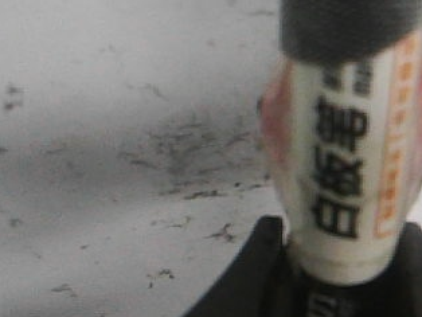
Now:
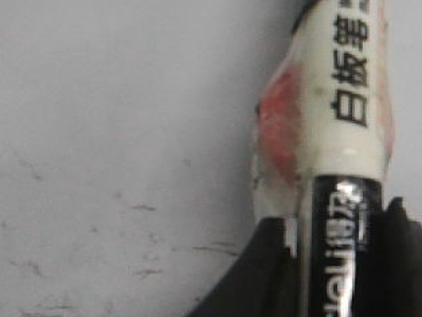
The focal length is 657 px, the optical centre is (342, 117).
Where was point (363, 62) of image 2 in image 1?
moved
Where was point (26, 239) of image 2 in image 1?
[141, 62]
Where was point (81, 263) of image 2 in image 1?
[205, 81]
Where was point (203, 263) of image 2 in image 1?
hidden
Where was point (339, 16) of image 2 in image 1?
moved
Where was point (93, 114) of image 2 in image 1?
out of view
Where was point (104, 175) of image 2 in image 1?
out of view
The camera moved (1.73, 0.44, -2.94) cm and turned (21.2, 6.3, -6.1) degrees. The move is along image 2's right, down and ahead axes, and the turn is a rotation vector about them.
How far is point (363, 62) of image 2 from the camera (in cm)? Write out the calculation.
Match in image 1: it moved, so can't triangulate
Depth ≈ 12.6 cm
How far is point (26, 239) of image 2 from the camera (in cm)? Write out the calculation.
Match in image 1: (141, 62)
Lens distortion: small
Without the rotation = (141, 62) rotated by (-21.2, -6.3, 6.1) degrees = (44, 286)
Disparity in y = 286 - 239 = 47 px
Pixels from centre = 286 - 117 = 169 px
Depth = (focal length * move down - pixels from centre * move ahead) / disparity = (657 * 0.44 - 169 * (-2.94)) / 47 = (289.08 - (-496.86)) / 47 = 785.94 / 47 = 16.7 cm
